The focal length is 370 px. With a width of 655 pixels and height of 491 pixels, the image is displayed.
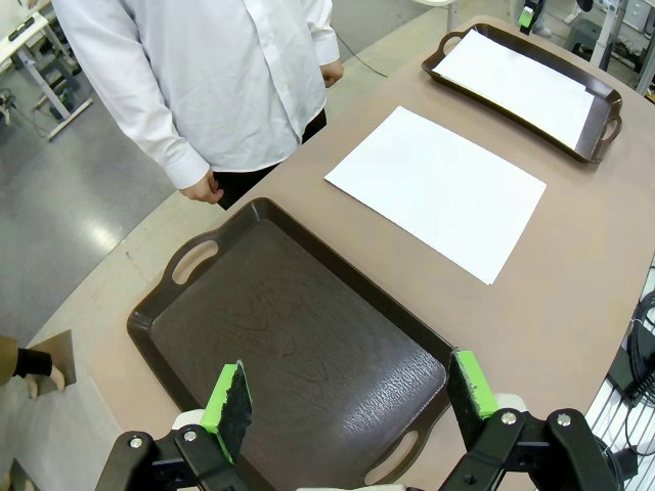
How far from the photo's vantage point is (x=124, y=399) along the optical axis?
0.45 meters

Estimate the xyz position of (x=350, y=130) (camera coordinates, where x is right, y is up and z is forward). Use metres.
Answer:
(0.041, 0.206, 0.617)

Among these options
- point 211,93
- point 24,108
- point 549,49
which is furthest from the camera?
point 24,108

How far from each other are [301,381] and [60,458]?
1500 mm

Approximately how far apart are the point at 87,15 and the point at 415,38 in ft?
7.30

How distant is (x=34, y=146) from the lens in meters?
2.10

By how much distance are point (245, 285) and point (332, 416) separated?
8.27 inches

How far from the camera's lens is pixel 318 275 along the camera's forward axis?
0.50 m

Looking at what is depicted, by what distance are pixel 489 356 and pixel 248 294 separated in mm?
328

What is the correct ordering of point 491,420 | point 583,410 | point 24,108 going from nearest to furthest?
point 491,420 → point 583,410 → point 24,108

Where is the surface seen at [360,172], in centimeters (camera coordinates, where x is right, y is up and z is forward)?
(5.3, 12.2, 57.3)

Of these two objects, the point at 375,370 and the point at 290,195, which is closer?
the point at 375,370

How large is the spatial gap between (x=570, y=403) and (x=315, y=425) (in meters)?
0.33

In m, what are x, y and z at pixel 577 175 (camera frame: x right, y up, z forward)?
(0.432, 0.129, 0.530)

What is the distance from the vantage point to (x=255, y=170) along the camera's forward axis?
0.77 metres

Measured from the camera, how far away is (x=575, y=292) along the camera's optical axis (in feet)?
1.46

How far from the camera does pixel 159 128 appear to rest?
1.838ft

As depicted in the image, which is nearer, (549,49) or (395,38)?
(549,49)

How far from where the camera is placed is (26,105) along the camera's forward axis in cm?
243.8

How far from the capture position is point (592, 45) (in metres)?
1.62

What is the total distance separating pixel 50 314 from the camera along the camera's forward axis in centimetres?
144.1

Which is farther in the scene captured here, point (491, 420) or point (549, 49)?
point (549, 49)

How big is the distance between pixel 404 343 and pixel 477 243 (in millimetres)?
179
